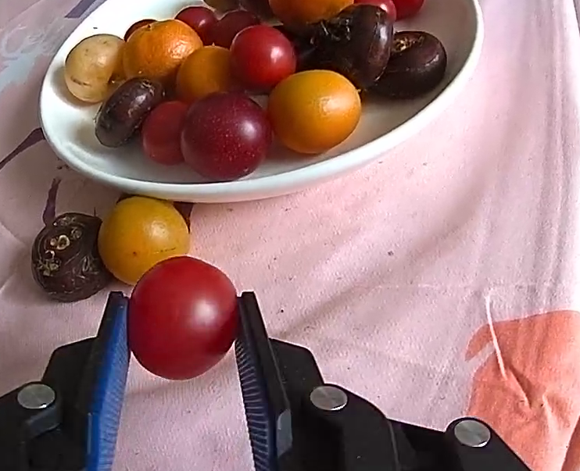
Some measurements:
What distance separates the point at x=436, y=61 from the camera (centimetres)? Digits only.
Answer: 21.1
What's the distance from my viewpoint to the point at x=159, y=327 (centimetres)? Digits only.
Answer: 11.1
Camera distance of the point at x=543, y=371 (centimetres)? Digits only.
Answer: 14.8
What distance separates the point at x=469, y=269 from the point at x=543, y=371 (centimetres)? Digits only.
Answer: 5.0
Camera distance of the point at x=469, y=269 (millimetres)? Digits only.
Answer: 177
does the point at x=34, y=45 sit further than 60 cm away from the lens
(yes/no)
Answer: No
